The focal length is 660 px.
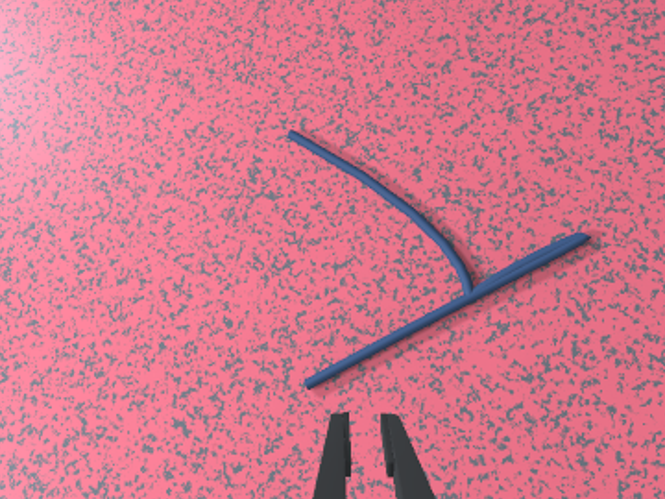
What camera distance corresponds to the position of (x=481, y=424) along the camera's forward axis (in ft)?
0.846

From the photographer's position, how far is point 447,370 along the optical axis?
0.868 ft

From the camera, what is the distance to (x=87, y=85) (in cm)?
32.9

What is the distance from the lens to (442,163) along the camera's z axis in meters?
0.285

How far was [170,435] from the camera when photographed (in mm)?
278

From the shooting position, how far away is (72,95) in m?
0.330

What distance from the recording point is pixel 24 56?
0.342 metres

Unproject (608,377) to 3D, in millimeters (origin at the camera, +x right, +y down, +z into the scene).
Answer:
(102, 47, 254)

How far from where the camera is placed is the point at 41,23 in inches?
13.60

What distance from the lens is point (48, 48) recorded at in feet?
1.116
